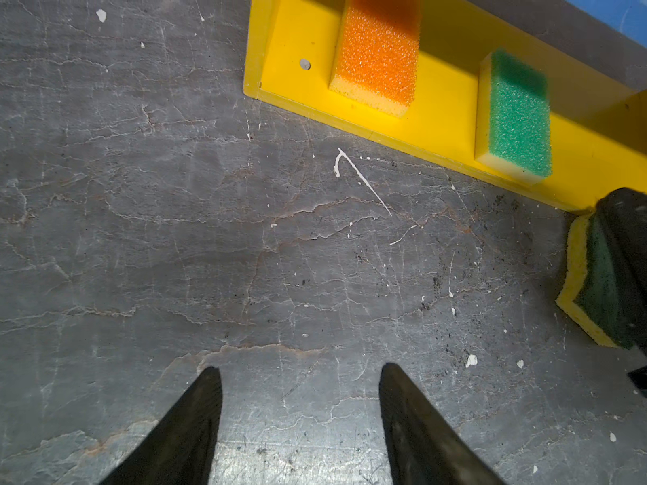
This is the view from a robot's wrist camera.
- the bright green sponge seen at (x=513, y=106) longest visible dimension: 11.7 centimetres
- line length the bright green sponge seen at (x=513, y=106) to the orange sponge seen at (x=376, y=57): 14.5 centimetres
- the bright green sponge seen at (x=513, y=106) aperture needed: 7.3 centimetres
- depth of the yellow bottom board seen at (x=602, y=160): 31.4 centimetres
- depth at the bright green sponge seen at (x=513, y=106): 25.6 centimetres
